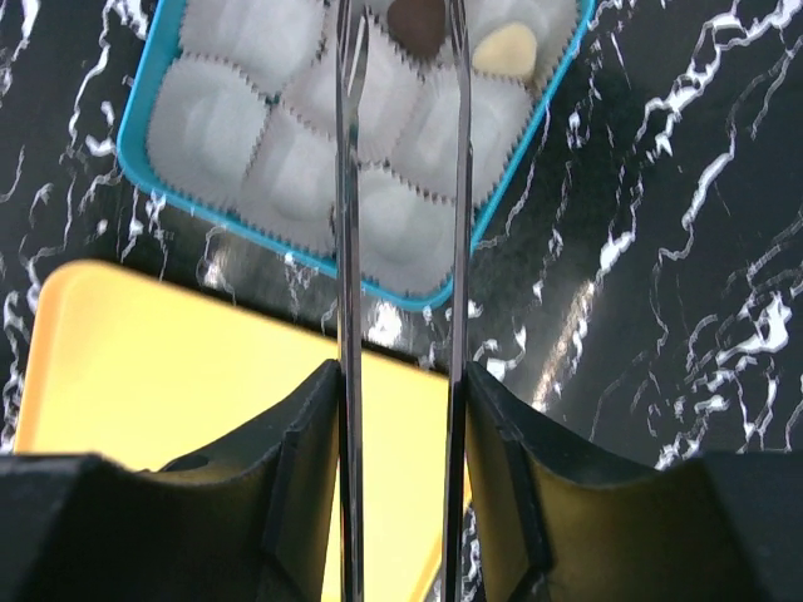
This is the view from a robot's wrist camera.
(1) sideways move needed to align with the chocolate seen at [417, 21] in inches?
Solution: right 0.3 in
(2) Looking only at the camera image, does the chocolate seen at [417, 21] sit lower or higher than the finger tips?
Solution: higher
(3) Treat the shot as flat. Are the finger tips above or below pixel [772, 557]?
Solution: above
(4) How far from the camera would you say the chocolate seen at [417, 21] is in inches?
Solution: 10.1 in
